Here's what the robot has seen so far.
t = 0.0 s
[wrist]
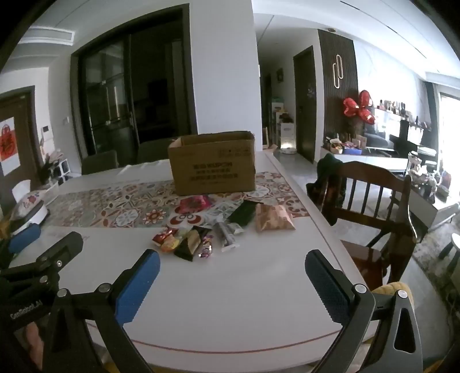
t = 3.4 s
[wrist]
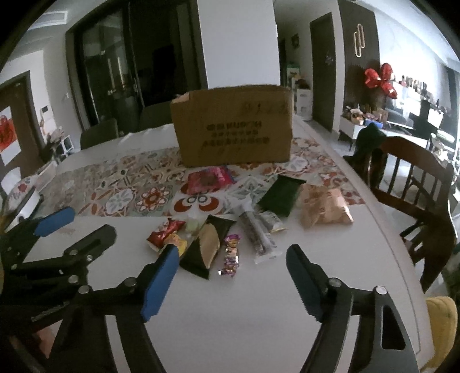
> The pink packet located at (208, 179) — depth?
306 mm or so.
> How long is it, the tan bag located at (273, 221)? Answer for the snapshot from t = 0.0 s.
Maybe 72 mm.
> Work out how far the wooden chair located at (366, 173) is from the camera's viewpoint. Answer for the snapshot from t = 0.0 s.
About 478 mm.
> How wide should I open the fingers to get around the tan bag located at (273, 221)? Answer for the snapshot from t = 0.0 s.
48 mm wide.
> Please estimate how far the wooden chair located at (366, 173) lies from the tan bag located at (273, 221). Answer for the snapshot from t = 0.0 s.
Around 426 mm, point to point.
